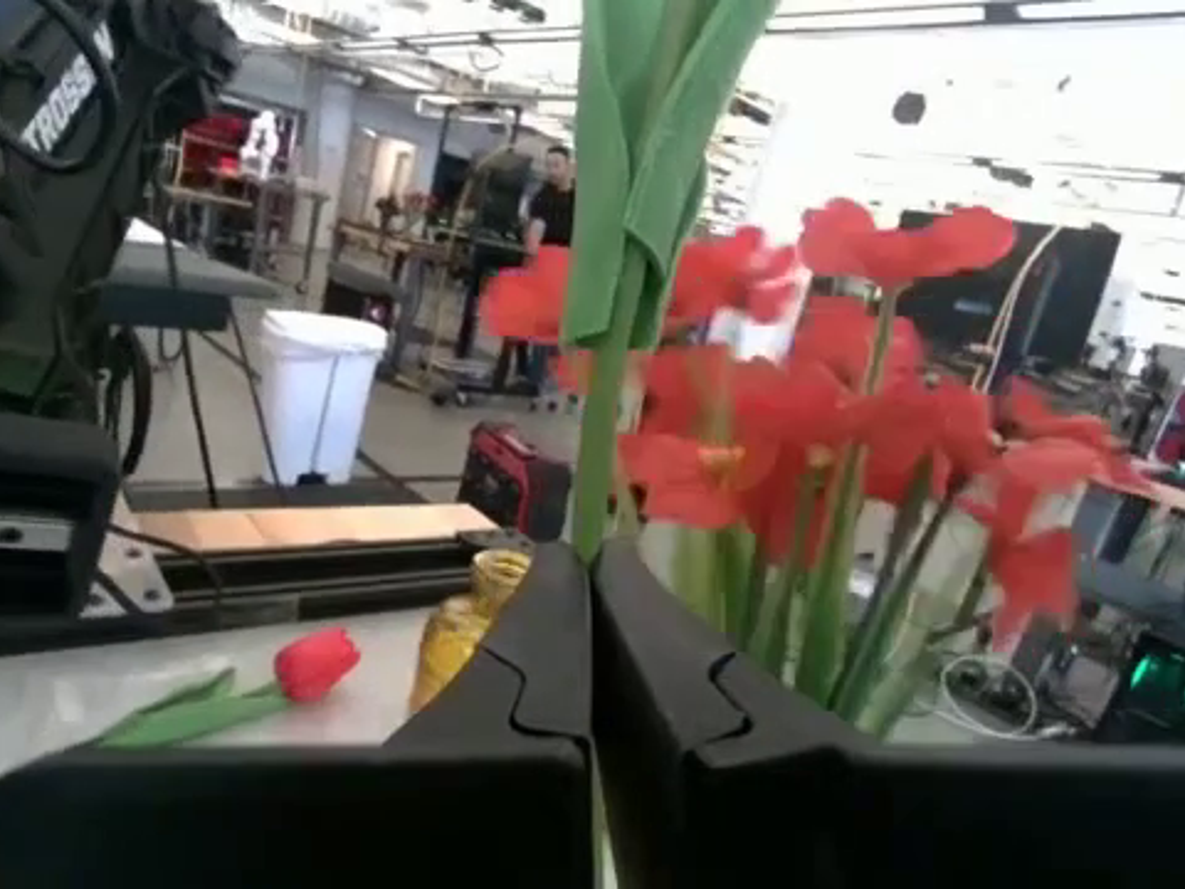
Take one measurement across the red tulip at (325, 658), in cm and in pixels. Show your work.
True span ≈ 4.3 cm
Opposite edges: (282, 685), (351, 643)
Span in pixels = √((351 - 282)² + (685 - 643)²) = 81 px
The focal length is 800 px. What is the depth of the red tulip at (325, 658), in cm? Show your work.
Depth = focal length · true span / span in pixels = 800 · 4.3 / 81 = 42.5 cm
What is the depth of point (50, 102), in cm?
36.5
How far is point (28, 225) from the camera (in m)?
0.348
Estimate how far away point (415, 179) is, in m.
4.655
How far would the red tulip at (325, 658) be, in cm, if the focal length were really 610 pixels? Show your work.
Depth = focal length · true span / span in pixels = 610 · 4.3 / 81 = 32.4 cm
